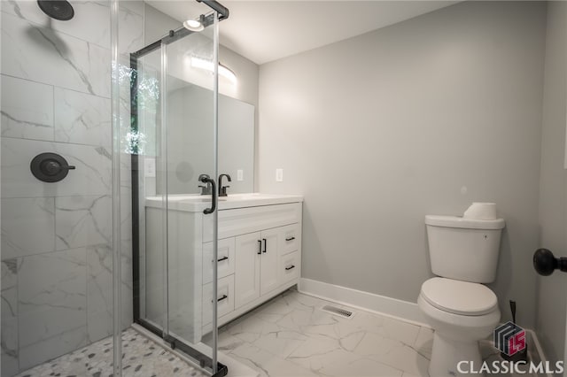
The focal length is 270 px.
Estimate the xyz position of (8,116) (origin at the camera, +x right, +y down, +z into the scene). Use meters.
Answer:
(-1.21, -0.32, 1.18)

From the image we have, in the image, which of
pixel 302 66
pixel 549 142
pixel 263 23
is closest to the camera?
pixel 549 142

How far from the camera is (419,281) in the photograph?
1953 millimetres

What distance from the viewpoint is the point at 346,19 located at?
6.43 feet

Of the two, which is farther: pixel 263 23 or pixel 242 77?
pixel 242 77

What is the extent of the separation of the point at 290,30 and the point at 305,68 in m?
0.39

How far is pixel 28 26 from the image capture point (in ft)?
4.05

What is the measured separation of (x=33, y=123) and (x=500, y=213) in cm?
263

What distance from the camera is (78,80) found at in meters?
1.41

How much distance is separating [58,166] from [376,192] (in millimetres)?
2023

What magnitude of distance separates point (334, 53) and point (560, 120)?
1583 millimetres

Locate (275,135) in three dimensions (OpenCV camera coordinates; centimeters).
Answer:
(-7, -52, 260)

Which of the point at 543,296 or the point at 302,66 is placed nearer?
the point at 543,296

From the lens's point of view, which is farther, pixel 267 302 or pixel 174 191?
pixel 267 302

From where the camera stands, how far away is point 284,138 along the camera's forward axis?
255 centimetres

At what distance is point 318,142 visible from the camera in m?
2.36

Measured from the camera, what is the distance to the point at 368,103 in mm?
2133

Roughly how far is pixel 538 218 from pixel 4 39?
2919 millimetres

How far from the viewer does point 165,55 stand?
64.8 inches

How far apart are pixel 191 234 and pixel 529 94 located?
217 centimetres

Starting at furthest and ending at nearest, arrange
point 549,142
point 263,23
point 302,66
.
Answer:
point 302,66
point 263,23
point 549,142

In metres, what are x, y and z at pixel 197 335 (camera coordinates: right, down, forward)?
(-0.49, 0.84, 1.52)

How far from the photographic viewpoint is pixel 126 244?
5.31 ft
